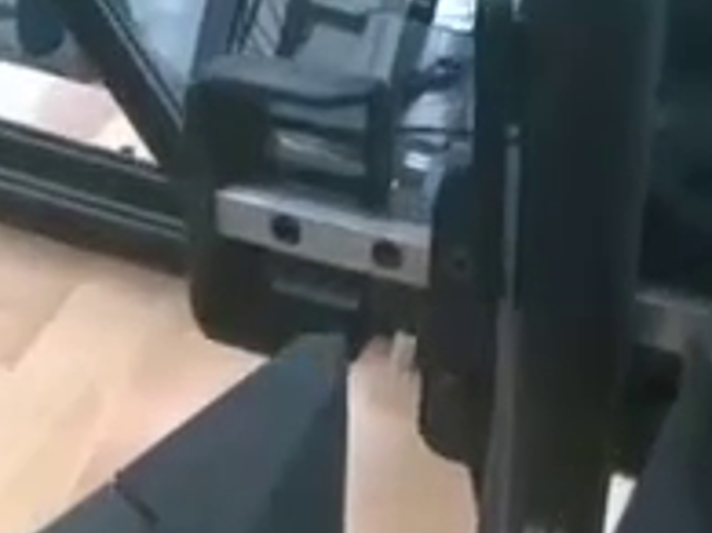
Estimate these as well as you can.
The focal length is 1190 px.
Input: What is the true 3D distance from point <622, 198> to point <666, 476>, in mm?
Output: 58 millimeters
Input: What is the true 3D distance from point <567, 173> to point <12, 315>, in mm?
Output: 461 millimeters
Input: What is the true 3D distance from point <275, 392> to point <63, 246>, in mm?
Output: 511 millimeters
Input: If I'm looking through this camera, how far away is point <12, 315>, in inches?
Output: 20.6 inches
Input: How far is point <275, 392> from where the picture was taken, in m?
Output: 0.092 meters
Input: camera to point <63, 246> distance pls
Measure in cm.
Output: 58.4 centimeters
